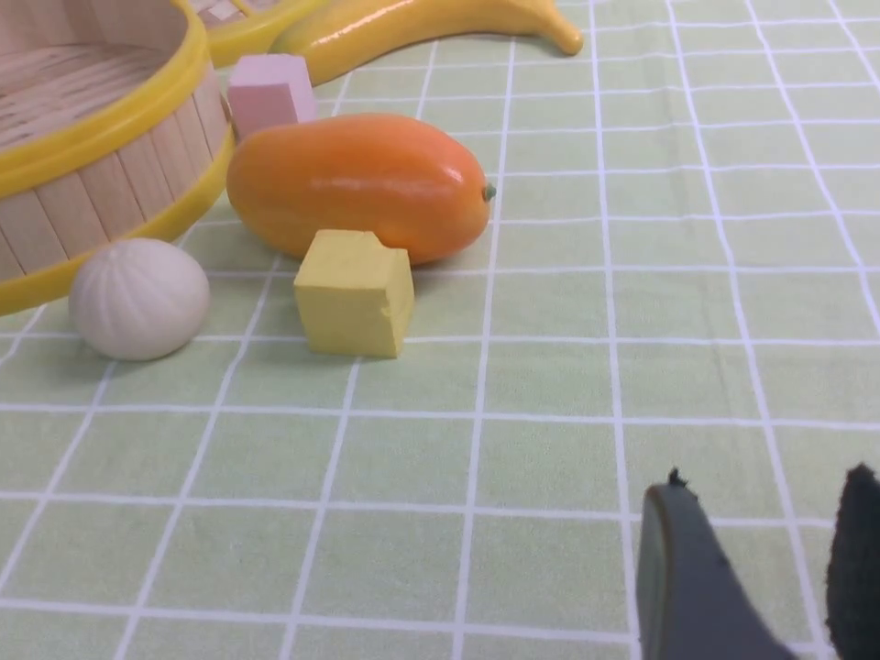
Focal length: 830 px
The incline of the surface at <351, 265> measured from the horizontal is 1 deg.
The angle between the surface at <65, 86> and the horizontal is 2 deg.
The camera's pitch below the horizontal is 43 deg.
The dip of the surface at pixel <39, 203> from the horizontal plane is 87 deg.
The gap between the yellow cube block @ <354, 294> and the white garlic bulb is 1.7 in.
